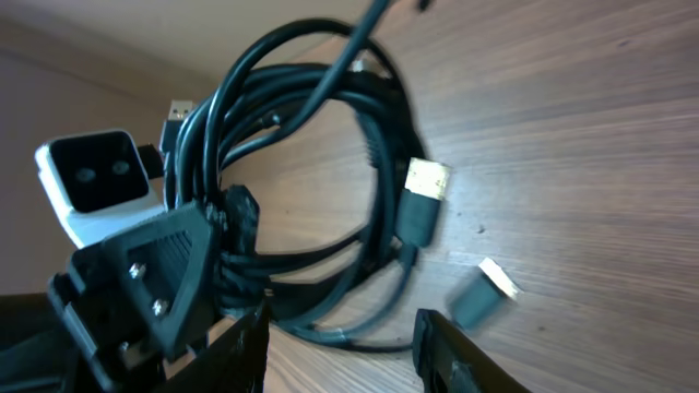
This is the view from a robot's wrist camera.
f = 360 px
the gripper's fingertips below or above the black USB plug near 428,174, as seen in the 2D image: below
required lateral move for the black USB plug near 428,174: right
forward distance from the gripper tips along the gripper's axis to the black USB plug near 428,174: 56 mm
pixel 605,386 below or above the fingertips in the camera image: below
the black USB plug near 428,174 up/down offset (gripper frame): up by 22 mm
